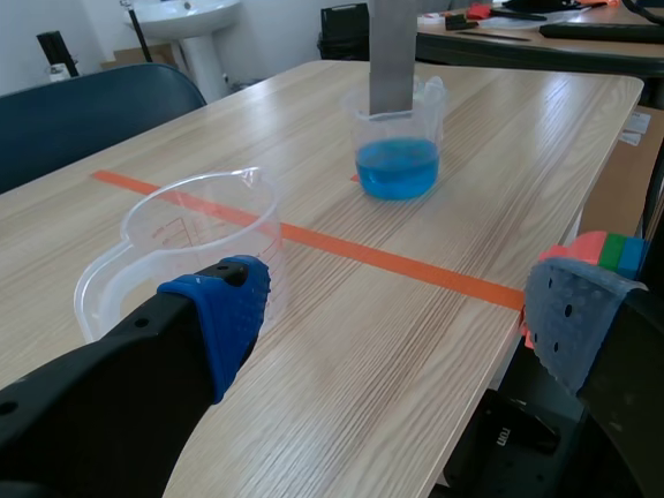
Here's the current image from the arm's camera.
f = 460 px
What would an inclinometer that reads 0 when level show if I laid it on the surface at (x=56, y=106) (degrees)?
Approx. 61 deg
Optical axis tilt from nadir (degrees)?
Approx. 56 deg
